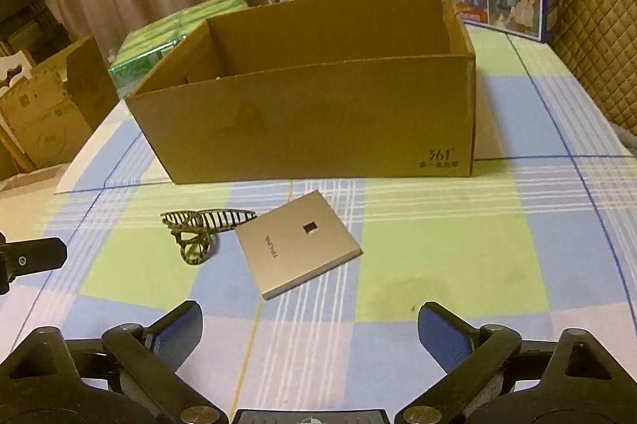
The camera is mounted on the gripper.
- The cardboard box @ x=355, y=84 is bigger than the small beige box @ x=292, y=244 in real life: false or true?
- true
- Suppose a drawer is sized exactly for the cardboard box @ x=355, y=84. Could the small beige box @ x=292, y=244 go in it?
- yes
